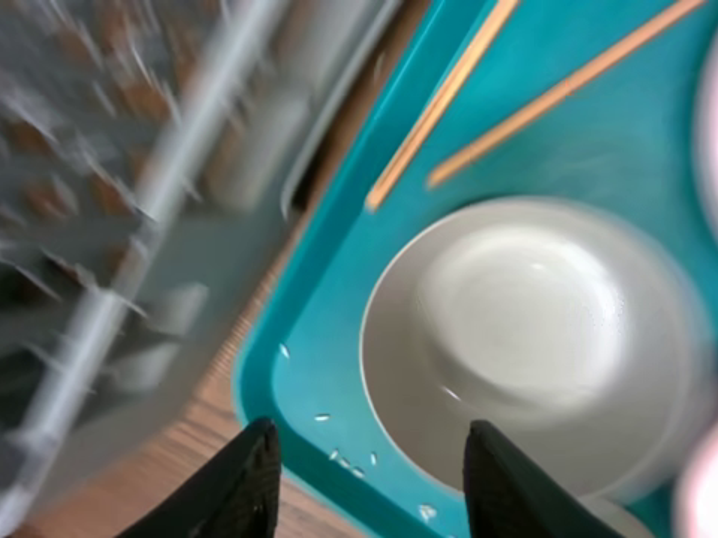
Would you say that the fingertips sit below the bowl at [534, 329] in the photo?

Yes.

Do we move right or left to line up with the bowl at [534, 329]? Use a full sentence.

To reach the bowl at [534, 329], the hand has to go right.

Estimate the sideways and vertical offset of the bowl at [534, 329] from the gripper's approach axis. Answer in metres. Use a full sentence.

Aligning the claw with the bowl at [534, 329] in the end effector's frame takes 0.072 m to the right and 0.043 m down.

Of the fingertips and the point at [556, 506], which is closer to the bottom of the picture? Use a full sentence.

The point at [556, 506] is nearer the bottom of the picture than the fingertips.

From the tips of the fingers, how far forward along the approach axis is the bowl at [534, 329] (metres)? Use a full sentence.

In the gripper's forward direction, the gap from the tips to the bowl at [534, 329] measures 0.112 m.

